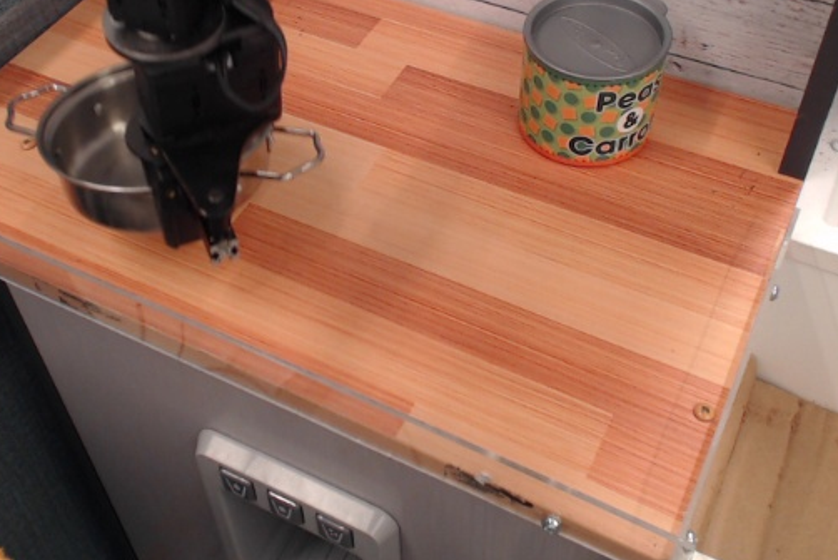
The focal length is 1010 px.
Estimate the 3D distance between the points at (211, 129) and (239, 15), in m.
0.04
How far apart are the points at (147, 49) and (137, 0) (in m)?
0.02
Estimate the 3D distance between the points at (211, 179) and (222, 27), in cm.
5.3
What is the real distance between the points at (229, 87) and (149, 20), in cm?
4.0
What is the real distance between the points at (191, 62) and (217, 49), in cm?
1.2
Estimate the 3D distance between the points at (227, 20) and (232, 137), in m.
0.04
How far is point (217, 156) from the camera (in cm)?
35.6
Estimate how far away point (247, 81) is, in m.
0.35
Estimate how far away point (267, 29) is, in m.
0.34
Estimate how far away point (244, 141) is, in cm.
36.2
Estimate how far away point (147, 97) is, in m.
0.34
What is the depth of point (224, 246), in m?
0.35
